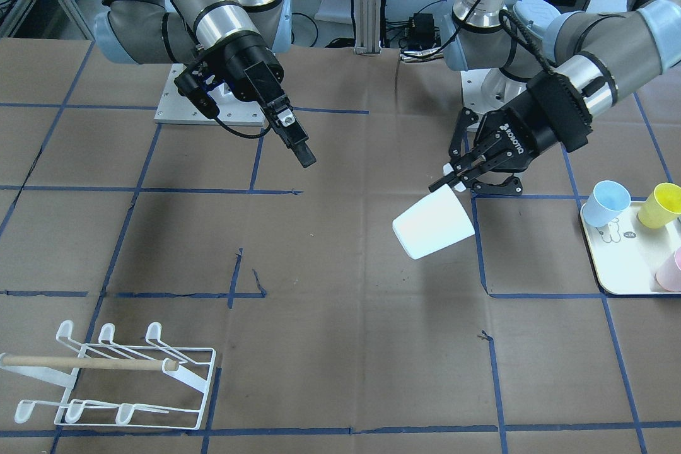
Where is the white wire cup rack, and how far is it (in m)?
(179, 398), 0.745 m
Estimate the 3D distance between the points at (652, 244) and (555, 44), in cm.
55.5
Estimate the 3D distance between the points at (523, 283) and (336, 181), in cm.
45.9
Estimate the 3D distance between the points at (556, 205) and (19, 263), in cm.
110.7
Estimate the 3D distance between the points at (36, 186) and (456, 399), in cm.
97.7
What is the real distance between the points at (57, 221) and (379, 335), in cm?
70.7
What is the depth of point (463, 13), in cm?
88.9
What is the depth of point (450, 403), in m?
0.766
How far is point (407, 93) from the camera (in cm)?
112.4
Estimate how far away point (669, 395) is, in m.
0.790
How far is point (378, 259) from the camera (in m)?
0.896
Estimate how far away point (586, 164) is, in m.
1.044
